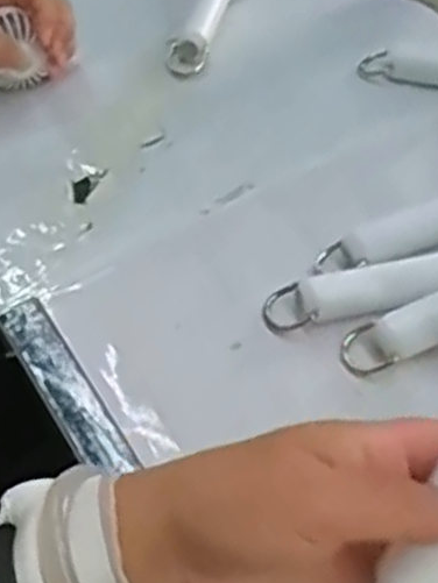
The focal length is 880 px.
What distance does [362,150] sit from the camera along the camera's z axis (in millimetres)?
591

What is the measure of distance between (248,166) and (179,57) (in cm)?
12.5

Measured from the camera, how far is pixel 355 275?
0.49 meters

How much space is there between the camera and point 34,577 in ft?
1.00

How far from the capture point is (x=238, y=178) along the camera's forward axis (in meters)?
0.57

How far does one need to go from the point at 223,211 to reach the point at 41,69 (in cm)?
18.3

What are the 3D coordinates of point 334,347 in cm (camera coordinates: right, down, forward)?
(6.2, 3.0, 47.1)

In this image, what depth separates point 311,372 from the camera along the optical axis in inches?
18.30

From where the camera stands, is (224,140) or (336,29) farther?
(336,29)

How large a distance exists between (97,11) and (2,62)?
0.393ft

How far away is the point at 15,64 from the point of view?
612mm

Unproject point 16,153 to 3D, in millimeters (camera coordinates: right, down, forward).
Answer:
(-137, -94, 592)

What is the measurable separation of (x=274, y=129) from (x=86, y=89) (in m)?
0.14

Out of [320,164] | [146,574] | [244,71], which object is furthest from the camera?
[244,71]

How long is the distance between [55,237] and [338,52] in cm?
27.5

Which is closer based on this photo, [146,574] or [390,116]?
[146,574]

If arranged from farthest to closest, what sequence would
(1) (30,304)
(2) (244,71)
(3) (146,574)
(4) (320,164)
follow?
1. (2) (244,71)
2. (4) (320,164)
3. (1) (30,304)
4. (3) (146,574)

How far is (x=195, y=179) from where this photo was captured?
0.56 meters

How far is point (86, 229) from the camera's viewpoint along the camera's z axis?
539 millimetres

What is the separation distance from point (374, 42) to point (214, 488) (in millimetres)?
468

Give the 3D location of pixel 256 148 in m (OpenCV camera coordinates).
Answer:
(0.025, -0.095, 0.587)

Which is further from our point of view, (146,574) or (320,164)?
(320,164)

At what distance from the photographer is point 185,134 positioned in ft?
1.97
